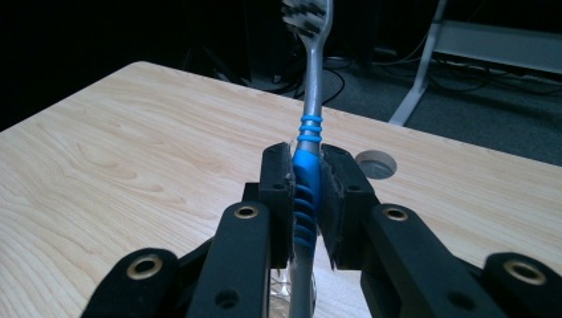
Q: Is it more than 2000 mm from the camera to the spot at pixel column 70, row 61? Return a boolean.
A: false
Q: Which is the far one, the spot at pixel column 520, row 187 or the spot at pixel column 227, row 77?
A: The spot at pixel column 227, row 77 is more distant.
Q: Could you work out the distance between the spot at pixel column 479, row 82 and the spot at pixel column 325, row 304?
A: I'd say 1861 mm.
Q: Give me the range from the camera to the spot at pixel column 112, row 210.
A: 327 mm or so.
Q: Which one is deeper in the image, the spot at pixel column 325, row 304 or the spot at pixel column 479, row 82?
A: I'd go with the spot at pixel column 479, row 82.
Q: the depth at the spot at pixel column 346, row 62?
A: About 1924 mm from the camera.
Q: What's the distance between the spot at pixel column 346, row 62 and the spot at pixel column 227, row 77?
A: That's roughly 831 mm.
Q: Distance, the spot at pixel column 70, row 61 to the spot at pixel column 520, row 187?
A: Roughly 1265 mm.
